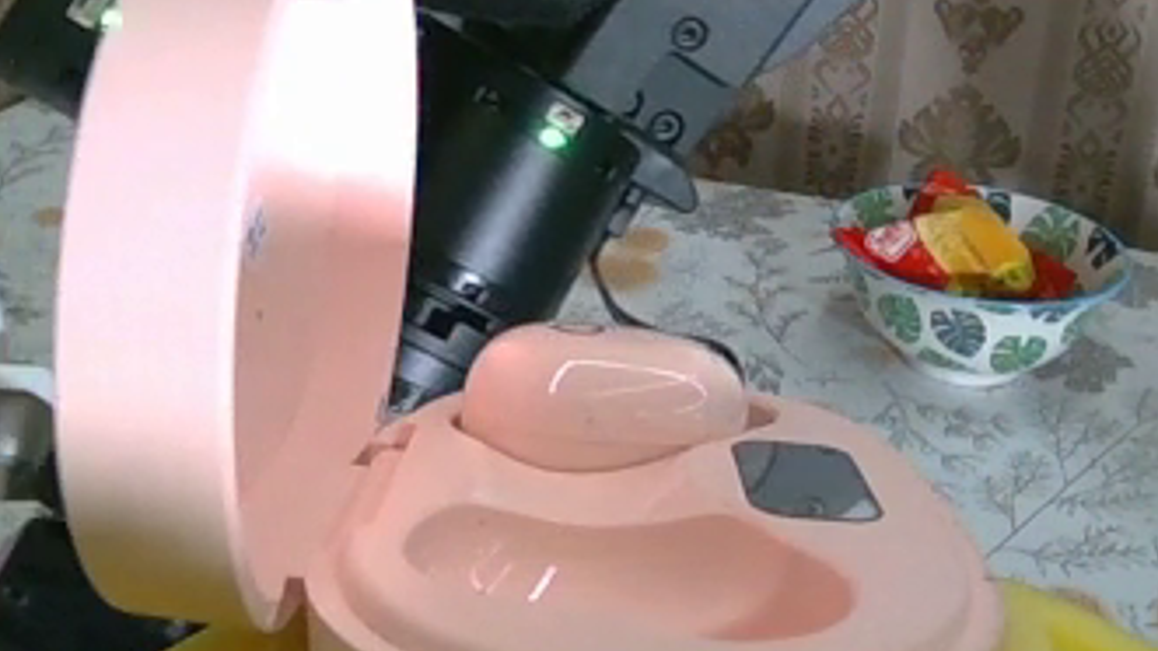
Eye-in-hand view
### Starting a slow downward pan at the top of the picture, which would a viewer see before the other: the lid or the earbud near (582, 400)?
the lid

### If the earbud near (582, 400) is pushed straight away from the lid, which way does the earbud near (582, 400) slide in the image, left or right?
right

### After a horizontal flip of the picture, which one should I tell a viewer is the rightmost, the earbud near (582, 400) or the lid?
the lid

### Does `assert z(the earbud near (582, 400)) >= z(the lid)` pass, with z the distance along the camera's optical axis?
yes

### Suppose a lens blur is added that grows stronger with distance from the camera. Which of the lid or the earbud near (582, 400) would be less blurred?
the lid

